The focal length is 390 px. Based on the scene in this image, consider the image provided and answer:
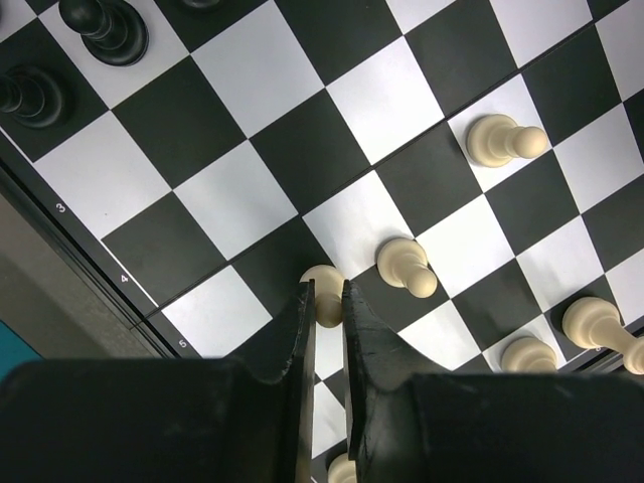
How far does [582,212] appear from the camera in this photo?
7.02 inches

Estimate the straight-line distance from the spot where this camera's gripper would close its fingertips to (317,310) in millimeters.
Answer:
8

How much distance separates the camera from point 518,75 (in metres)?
0.16

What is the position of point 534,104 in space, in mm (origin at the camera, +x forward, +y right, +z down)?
(162, 86, -57)

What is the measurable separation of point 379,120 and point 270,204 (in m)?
0.06

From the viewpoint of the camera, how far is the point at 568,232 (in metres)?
0.18

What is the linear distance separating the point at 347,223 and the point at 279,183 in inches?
1.29

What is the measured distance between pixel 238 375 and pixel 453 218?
0.482 feet

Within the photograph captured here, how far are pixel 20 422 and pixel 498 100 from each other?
175mm

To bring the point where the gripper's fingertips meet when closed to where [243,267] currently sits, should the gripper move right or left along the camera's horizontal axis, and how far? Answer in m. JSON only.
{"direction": "left", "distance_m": 0.036}

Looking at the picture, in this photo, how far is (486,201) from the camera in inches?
6.71

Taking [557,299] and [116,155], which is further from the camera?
[557,299]

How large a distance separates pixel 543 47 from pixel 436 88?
0.155ft

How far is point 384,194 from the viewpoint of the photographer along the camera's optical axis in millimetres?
163

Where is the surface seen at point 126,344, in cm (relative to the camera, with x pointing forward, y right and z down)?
(18.8, -9.7, 4.9)

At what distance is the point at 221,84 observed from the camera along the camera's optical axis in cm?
14.4

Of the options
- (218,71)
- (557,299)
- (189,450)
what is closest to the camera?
(189,450)

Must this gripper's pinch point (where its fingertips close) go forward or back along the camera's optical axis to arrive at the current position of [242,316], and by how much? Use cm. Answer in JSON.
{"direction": "forward", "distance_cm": 2.1}

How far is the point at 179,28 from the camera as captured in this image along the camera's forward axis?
13.7cm

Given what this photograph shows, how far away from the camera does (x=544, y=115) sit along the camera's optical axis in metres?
0.16

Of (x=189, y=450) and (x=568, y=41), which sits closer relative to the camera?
(x=189, y=450)

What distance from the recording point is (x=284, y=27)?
142mm

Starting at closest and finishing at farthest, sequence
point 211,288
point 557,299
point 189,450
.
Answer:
point 189,450
point 211,288
point 557,299

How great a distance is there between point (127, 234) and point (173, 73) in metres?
0.06

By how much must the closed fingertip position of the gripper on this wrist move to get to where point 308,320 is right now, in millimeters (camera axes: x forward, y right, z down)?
(-42, -6, 2)

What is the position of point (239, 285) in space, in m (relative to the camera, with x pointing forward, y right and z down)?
(0.166, -0.037, 0.018)
